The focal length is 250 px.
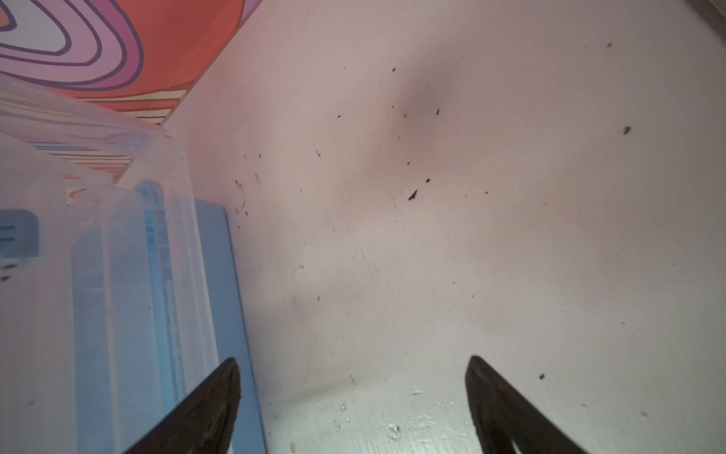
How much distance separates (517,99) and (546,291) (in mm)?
102

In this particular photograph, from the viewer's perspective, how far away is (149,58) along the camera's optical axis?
1.019 ft

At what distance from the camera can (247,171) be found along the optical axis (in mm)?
258

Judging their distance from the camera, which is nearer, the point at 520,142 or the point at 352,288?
the point at 520,142

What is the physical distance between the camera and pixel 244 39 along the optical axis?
274 mm

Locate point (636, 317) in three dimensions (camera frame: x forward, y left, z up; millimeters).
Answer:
(117, -133, -39)

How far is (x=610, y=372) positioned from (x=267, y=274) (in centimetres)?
23.1

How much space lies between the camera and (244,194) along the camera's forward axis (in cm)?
25.6

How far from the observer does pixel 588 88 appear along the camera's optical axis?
0.431 feet

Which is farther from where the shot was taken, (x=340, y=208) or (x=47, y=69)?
(x=47, y=69)

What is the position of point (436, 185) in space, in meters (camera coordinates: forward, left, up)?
(0.165, -0.057, 0.025)

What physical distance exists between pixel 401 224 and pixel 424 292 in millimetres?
45

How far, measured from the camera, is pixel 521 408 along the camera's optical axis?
67mm

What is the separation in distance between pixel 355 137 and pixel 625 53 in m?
0.151

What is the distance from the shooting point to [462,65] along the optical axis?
0.162 m

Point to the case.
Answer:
(219, 294)

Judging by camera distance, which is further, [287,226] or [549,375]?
[287,226]

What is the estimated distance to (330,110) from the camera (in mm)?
211
